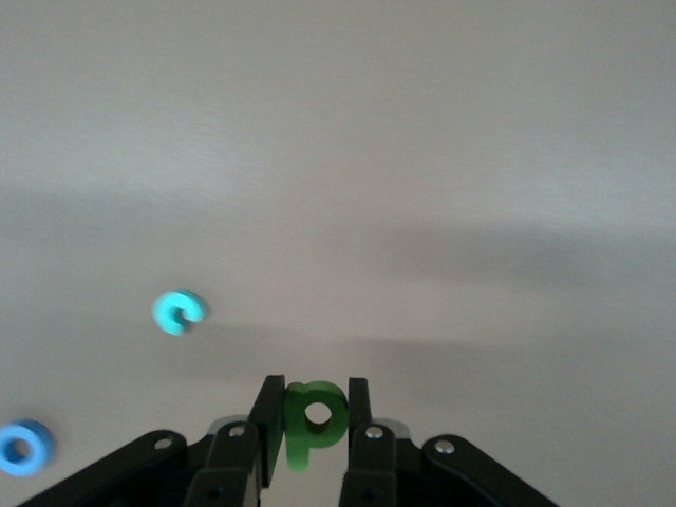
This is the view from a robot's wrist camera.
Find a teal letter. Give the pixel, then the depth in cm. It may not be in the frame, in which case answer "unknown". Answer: [180, 313], 23.6 cm
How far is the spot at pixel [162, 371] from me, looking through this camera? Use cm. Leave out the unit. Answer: 24.1
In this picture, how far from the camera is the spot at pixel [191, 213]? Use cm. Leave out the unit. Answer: 22.9
